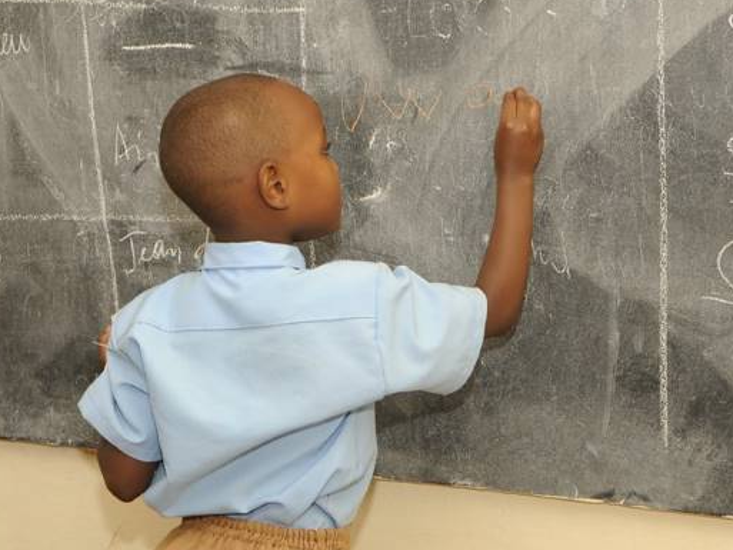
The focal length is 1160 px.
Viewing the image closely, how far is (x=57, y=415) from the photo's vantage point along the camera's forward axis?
202 cm

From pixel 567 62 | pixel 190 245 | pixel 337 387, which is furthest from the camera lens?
pixel 190 245

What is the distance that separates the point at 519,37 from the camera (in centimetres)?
161

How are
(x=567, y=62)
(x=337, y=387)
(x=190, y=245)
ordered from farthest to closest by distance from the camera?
(x=190, y=245) > (x=567, y=62) > (x=337, y=387)

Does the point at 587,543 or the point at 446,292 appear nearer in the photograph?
the point at 446,292

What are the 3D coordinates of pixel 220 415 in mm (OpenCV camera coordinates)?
(-171, 165, 1367)

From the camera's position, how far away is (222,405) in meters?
1.37

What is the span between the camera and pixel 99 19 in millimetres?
1863

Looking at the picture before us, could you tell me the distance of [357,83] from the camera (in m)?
1.71

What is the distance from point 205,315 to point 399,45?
535 millimetres

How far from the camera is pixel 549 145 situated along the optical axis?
5.33 feet

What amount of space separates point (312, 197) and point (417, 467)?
0.60m

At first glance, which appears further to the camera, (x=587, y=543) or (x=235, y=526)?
(x=587, y=543)

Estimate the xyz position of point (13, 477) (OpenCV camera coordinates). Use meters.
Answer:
(-0.66, 0.38, 2.17)

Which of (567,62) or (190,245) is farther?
(190,245)

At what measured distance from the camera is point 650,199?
62.1 inches

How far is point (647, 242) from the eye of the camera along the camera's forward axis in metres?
1.59

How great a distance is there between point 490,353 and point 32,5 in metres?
0.93

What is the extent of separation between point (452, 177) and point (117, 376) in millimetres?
558

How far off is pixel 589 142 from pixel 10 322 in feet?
3.45

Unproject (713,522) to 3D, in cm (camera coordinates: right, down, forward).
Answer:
(51, 36, 168)

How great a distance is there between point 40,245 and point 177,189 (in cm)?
68

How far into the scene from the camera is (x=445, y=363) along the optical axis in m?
1.37
